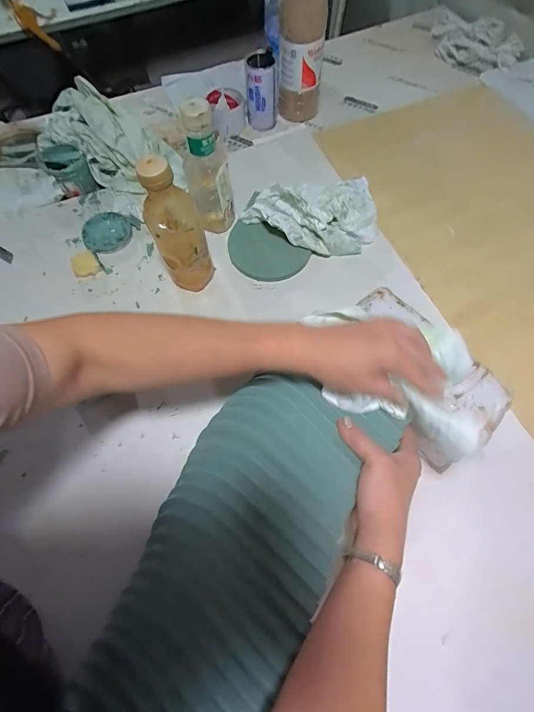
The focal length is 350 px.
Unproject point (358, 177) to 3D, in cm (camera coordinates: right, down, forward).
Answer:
(18.0, -35.2, 69.8)

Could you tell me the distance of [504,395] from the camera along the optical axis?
40.7cm

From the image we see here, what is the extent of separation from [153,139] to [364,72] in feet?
1.852

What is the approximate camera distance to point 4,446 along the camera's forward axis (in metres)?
0.485

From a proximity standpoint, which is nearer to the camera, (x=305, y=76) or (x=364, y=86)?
(x=305, y=76)

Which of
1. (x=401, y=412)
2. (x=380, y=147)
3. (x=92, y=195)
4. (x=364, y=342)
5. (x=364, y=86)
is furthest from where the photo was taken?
(x=364, y=86)

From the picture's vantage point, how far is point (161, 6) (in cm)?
95.9

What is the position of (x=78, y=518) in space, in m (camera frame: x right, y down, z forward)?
(-0.240, 0.206, 0.451)

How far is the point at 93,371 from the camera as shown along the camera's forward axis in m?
0.306

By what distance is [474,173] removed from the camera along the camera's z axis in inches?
26.08

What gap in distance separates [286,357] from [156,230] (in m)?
0.273

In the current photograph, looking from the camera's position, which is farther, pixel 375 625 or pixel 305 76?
pixel 305 76

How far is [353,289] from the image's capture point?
1.988ft

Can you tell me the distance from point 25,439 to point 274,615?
15.94 inches

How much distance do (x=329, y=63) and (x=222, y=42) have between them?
905mm

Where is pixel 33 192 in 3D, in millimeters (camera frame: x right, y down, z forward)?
(-444, -311, 673)

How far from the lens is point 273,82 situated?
706 millimetres

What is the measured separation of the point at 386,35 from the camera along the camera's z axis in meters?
0.910

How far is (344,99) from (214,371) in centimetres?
80.6

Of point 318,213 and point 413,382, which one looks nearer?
point 413,382

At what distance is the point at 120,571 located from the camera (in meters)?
0.425

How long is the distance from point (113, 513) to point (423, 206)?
2.388ft

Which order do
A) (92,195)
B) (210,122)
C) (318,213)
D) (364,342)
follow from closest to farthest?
(364,342) < (210,122) < (318,213) < (92,195)
